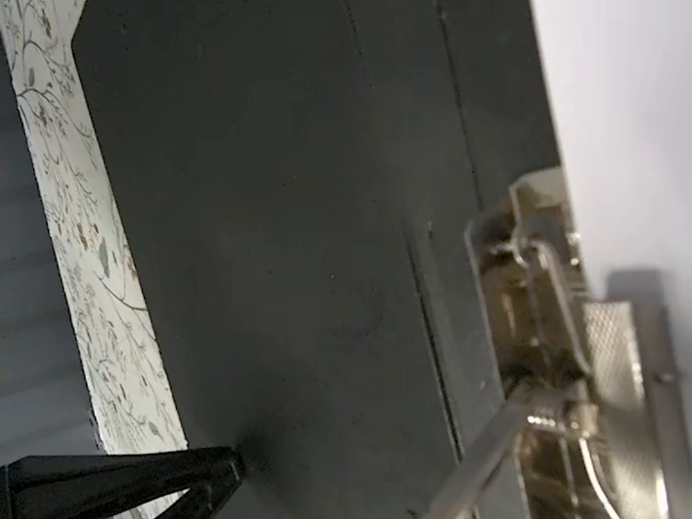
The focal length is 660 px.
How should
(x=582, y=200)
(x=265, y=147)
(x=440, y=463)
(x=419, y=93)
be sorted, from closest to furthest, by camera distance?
(x=582, y=200) < (x=419, y=93) < (x=440, y=463) < (x=265, y=147)

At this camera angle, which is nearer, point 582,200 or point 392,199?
point 582,200

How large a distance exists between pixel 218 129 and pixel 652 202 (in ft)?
0.454

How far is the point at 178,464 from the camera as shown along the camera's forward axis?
9.87 inches

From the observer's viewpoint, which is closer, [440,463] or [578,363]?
[578,363]

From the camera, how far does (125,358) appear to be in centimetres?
42.3

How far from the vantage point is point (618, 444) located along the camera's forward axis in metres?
0.090

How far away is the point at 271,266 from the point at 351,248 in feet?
0.153

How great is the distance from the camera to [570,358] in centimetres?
9.6

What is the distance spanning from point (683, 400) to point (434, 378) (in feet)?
0.182

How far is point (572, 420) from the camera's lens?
0.097 metres

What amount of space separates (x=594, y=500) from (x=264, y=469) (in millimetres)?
161

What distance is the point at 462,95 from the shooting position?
0.106 metres

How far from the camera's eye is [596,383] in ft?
0.301

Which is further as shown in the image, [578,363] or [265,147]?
[265,147]

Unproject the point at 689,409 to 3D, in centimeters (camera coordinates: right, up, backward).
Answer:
(4.5, -1.8, -8.1)

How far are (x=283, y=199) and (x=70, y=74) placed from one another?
0.228 m

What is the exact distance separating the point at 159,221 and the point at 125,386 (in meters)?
0.213

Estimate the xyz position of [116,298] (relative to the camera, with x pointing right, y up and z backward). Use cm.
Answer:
(-13.4, -2.3, -39.5)

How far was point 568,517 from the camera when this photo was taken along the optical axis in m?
0.105

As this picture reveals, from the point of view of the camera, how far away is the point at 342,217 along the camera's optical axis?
0.479ft

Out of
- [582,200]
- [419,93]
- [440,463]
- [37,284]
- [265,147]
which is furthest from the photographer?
[37,284]

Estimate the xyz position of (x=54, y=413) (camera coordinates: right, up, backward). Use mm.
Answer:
(-285, -144, -655)
